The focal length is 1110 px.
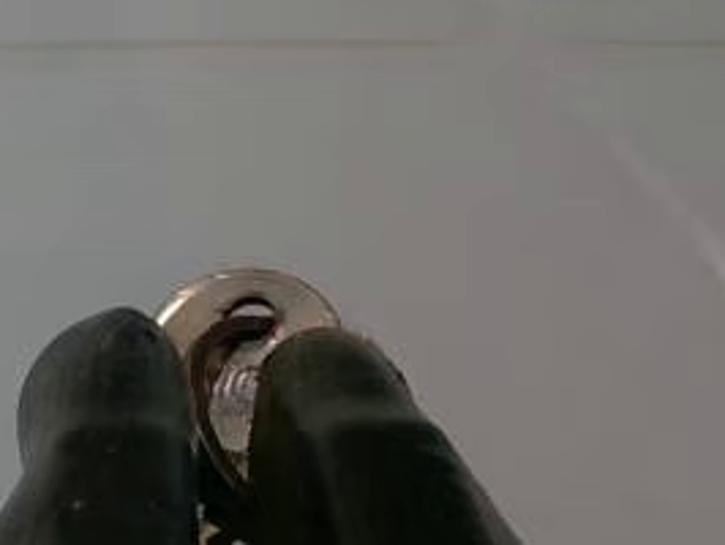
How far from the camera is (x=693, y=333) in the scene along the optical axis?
158 millimetres

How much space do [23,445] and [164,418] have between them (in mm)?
28

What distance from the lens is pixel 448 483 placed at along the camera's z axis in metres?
0.073

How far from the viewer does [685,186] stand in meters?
0.181

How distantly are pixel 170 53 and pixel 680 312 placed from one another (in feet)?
0.261

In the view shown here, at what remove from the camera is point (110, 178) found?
0.443 ft

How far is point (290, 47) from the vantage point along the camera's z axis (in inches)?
6.82

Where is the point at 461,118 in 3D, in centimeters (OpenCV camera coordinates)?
(1.4, -2.3, 17.5)

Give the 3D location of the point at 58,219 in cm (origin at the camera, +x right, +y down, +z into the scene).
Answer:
(-3.6, -0.6, 12.8)

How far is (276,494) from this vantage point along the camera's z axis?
0.266 ft

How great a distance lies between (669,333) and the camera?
15.6 centimetres

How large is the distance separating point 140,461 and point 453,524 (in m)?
0.021

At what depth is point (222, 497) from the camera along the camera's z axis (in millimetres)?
103

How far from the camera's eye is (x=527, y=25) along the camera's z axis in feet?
0.653

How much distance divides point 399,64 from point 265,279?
0.068 meters

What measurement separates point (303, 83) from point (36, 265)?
59 mm

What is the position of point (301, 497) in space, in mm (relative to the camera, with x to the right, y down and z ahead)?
(-4, 15, 75)
